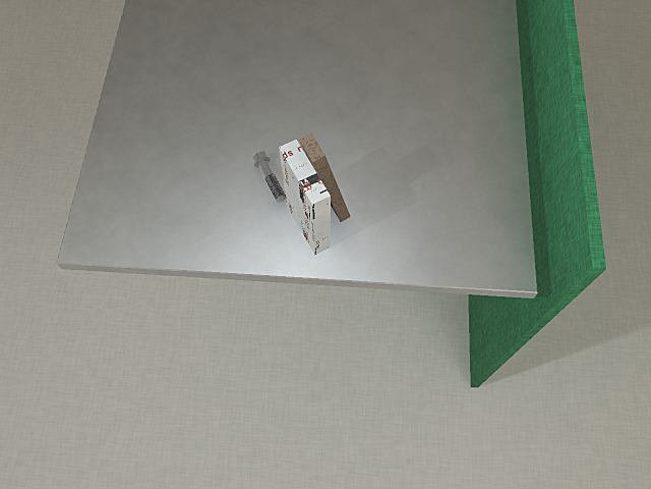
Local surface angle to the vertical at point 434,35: 90 deg
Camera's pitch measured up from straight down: 24 deg
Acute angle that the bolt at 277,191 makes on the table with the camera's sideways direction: 64 deg
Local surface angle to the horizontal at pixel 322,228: 90 deg
